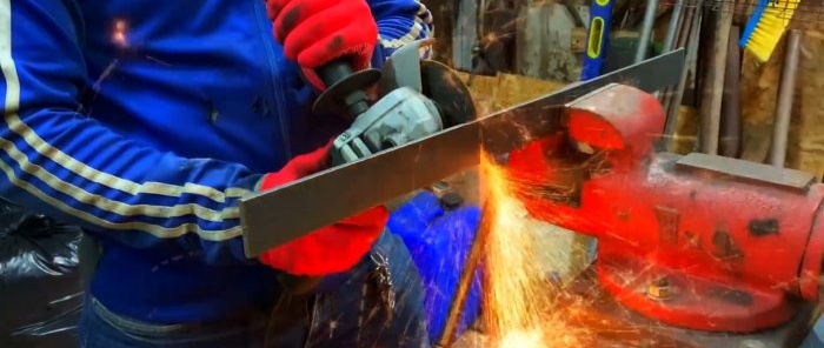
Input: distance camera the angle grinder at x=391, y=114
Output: 44.1 inches
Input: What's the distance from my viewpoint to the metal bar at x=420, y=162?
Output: 43.4 inches
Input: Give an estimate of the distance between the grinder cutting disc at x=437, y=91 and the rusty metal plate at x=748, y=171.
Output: 14.0 inches
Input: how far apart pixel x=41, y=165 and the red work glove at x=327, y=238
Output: 11.4 inches
